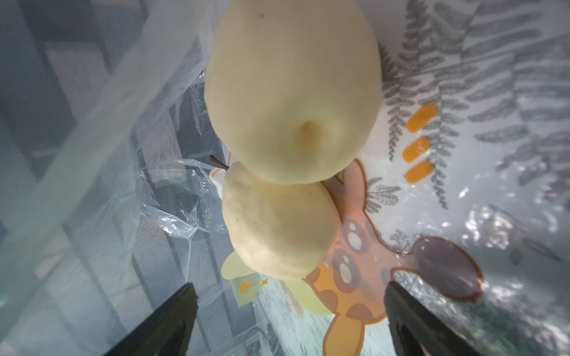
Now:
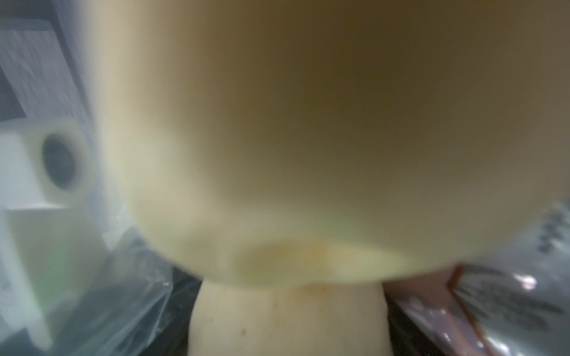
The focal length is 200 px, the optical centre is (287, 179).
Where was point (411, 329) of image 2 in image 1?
on the gripper
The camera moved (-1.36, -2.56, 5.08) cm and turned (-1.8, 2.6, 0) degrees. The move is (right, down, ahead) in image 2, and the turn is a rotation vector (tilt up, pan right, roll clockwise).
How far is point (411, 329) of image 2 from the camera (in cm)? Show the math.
In image 1: it moves with the camera, so can't triangulate
Depth ≈ 6.7 cm
